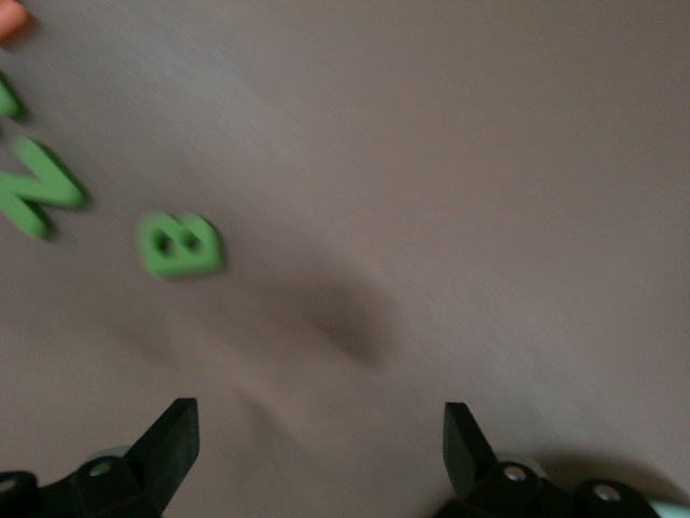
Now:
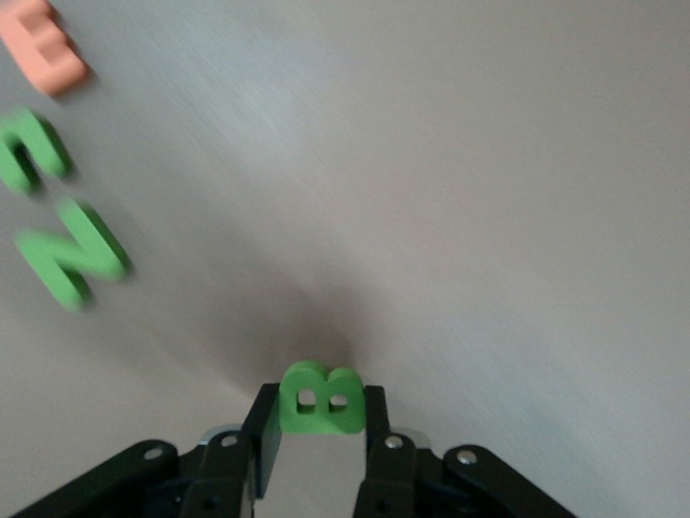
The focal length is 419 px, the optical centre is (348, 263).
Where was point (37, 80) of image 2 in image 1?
out of view
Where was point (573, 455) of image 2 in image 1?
[456, 277]
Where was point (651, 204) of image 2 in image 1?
[487, 42]
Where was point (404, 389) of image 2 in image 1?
[295, 232]
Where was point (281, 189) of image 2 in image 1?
[157, 63]
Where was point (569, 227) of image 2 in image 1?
[419, 69]
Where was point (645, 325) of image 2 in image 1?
[499, 150]
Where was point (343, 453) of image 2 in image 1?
[248, 300]
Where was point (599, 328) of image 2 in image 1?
[460, 158]
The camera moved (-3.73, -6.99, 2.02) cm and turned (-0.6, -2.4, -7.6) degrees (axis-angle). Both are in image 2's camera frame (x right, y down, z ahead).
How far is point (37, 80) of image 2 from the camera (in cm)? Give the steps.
Match in image 1: out of view, so can't triangulate
Depth by eye ~ 14.9 cm
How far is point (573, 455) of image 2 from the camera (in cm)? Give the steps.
Match in image 1: (456, 277)
Lens distortion: small
With the camera's turn undone = (456, 277) rotated by (0.6, 2.4, 7.6) degrees = (472, 288)
Parallax in y = 288 - 455 = -167 px
Pixels from centre = 288 - 263 = 25 px
Depth = (focal length * move down - pixels from centre * move ahead) / parallax = (419 * (-6.99) - 25 * 2.02) / (-167) = (-2928.81 - 50.5) / (-167) = -2979.31 / (-167) = 17.8 cm
